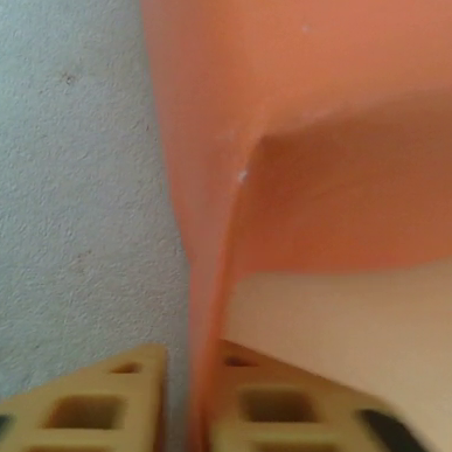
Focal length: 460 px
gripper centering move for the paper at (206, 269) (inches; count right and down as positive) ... [0.2, -0.4]
